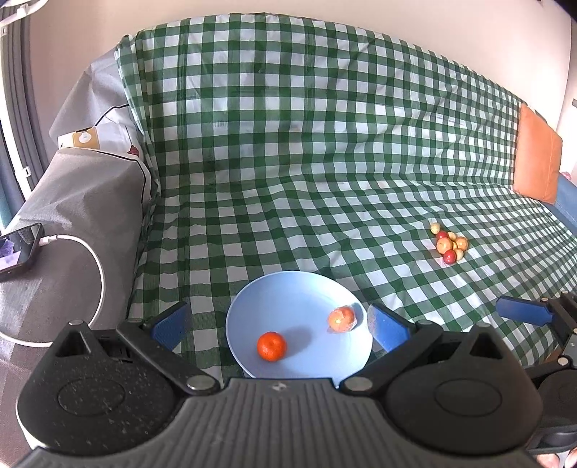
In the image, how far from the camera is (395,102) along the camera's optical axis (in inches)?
24.10

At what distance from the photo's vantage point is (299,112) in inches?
22.71

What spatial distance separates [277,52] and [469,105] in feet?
2.18

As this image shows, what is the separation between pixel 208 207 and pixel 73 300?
0.37 meters

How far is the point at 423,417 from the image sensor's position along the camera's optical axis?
0.04 metres

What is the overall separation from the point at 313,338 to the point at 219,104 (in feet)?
1.63

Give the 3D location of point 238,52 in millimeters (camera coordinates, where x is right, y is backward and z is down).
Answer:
(-94, -477, -413)

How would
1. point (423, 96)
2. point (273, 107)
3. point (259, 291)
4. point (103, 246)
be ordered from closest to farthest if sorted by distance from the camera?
point (103, 246) → point (259, 291) → point (273, 107) → point (423, 96)

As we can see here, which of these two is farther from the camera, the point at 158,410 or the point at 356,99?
the point at 356,99

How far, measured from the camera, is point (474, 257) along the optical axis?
1.632 ft

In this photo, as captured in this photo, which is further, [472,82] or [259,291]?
[472,82]

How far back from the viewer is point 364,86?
1.900ft

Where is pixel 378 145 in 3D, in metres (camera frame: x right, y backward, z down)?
(0.261, -0.656, -0.255)

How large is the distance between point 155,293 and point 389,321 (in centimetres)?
34.8

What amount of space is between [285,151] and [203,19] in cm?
38.7

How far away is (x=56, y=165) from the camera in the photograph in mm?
303

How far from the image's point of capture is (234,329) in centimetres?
31.8

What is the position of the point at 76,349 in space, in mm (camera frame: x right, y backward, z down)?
(-76, -72, 40)

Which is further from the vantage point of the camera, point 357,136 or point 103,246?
point 357,136

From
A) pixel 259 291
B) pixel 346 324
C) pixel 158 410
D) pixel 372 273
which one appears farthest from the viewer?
pixel 372 273

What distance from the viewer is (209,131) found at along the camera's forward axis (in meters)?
0.54

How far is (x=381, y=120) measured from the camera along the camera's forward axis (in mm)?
627

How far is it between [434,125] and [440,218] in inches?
12.26
